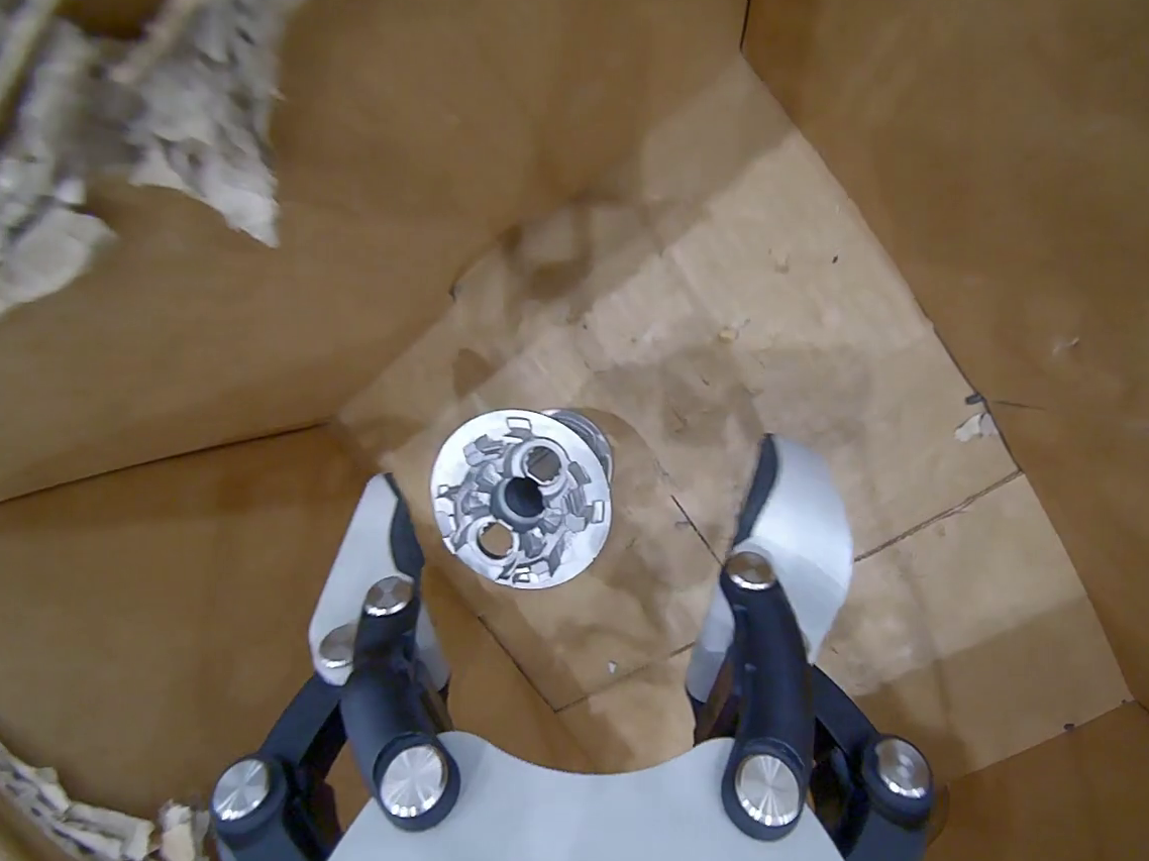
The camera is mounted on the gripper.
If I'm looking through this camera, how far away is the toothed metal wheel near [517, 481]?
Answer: The camera is 15.3 centimeters from the toothed metal wheel near [517, 481].
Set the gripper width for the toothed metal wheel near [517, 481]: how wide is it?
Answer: The toothed metal wheel near [517, 481]: about 5.7 centimeters.
